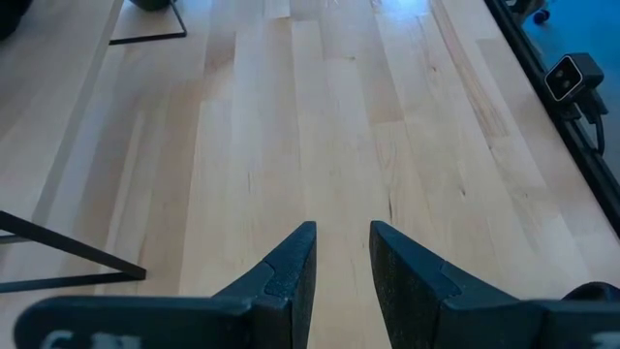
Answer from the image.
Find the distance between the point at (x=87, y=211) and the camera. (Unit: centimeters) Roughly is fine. 38 centimeters.
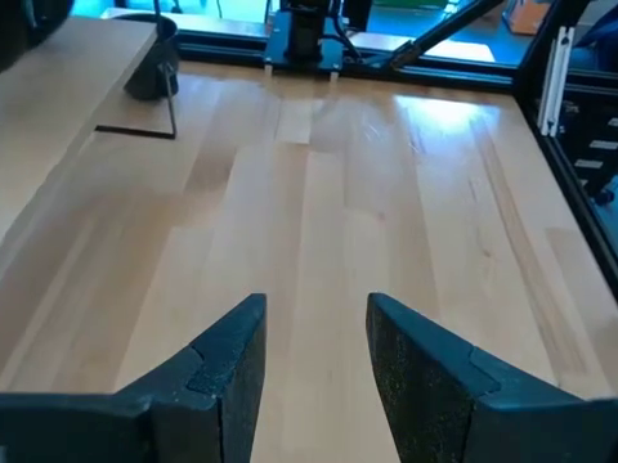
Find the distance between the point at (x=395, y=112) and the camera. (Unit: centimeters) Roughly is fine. 64 centimeters.
